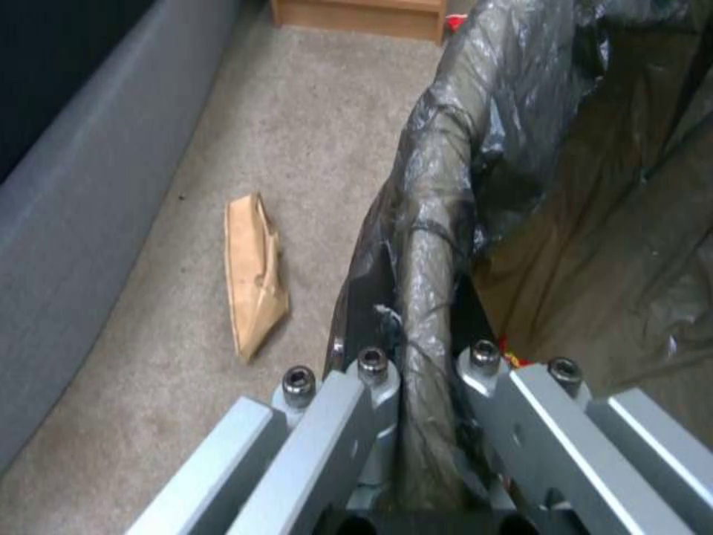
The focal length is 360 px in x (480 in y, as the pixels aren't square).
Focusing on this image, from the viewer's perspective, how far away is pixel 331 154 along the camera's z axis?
2.287 ft

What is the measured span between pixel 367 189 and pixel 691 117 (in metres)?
0.501

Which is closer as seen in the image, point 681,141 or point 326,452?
point 326,452

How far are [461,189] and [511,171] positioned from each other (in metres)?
0.037

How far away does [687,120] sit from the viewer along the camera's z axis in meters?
0.180

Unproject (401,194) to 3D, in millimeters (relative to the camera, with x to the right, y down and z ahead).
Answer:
(16, -20, 126)

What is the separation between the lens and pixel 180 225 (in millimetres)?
636

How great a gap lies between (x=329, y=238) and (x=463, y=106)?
494 mm

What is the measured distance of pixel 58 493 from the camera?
0.458 meters

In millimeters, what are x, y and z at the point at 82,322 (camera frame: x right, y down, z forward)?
(-388, 52, 512)

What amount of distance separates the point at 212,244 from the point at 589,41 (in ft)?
1.904

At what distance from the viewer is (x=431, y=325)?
0.099 meters

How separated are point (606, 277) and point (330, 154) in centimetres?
53.8

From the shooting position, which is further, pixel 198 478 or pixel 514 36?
pixel 514 36

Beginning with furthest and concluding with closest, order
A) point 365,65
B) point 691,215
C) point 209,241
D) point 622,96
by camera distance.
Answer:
point 365,65
point 209,241
point 691,215
point 622,96

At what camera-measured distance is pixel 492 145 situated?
131mm

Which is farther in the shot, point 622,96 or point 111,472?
point 111,472

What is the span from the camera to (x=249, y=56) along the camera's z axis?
0.845 metres

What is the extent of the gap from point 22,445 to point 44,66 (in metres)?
0.364

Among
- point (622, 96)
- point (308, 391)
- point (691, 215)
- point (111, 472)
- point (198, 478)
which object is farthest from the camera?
point (111, 472)

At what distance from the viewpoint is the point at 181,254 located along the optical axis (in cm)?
60.9

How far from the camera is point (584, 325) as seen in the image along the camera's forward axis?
0.243 meters

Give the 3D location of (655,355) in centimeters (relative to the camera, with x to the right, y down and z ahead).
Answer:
(19.3, 4.0, 23.2)
